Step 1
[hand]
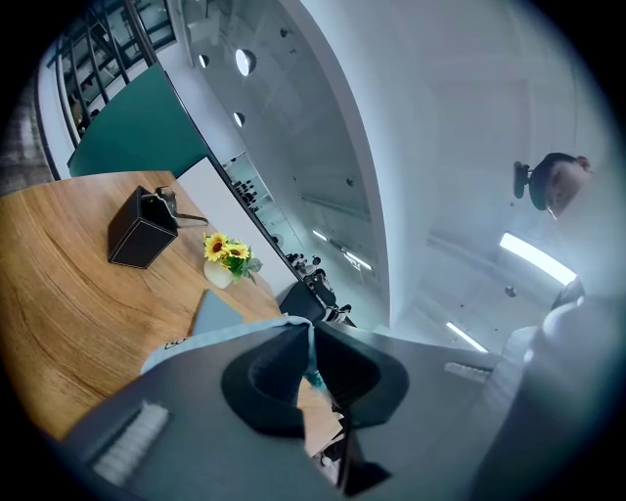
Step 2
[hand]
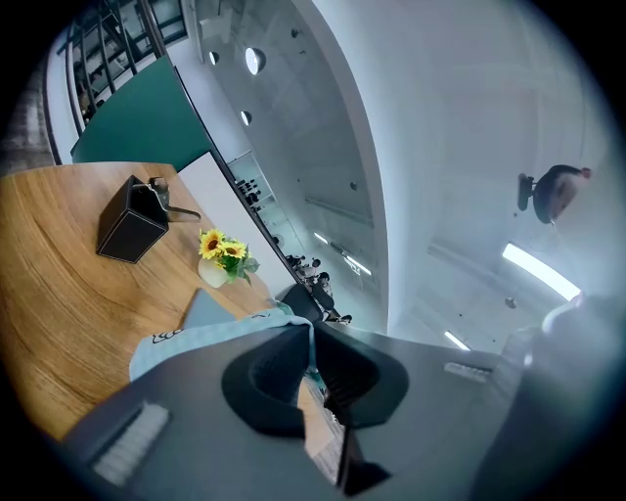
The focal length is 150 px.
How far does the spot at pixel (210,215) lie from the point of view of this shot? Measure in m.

0.71

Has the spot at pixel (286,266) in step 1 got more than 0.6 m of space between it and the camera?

Yes

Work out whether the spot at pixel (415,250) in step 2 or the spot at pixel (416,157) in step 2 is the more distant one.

spot at pixel (415,250) in step 2

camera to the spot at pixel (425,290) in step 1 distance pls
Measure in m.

3.42

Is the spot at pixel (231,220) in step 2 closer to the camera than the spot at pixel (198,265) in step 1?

No

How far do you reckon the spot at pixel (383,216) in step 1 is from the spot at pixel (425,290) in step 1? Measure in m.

3.23

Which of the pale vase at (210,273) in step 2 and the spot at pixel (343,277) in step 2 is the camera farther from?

spot at pixel (343,277) in step 2

